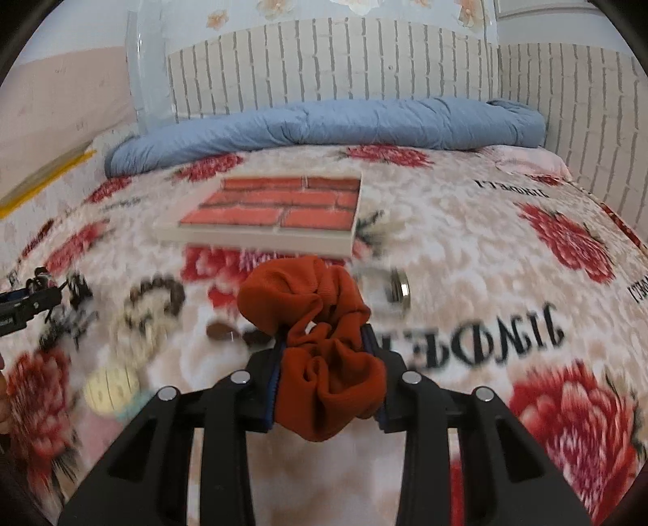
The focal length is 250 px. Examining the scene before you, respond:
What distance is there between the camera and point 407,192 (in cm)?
45.2

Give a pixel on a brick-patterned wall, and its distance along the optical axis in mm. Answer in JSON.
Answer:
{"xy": [324, 61], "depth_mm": 916}

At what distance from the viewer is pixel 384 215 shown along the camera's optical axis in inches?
15.66

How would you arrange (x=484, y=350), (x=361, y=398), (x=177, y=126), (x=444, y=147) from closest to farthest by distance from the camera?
1. (x=361, y=398)
2. (x=484, y=350)
3. (x=444, y=147)
4. (x=177, y=126)

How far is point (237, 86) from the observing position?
3.235 feet

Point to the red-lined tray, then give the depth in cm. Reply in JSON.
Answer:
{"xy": [280, 206], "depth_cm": 43.0}

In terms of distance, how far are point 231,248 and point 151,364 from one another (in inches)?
7.67

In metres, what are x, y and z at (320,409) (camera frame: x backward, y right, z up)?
(-0.080, -0.001, -0.052)

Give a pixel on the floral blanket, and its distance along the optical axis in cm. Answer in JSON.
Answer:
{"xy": [506, 251], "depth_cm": 30.0}

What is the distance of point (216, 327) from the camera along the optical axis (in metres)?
0.229

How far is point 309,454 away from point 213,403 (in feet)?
0.396

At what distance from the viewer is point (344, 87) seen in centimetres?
100.5

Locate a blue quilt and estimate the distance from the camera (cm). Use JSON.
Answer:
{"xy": [324, 126], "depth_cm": 76.5}

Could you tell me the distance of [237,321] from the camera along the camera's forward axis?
24.0 centimetres

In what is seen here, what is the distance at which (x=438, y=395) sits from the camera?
0.064 meters

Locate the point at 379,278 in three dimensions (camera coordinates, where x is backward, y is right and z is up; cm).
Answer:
(-28.3, 6.3, -1.6)

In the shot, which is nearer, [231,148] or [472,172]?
[472,172]

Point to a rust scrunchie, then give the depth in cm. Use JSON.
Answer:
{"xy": [320, 348], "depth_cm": 9.2}

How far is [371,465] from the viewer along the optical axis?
127 mm

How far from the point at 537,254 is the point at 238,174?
0.610 m

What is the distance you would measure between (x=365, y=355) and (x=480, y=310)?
207mm

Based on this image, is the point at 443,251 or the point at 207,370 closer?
the point at 207,370
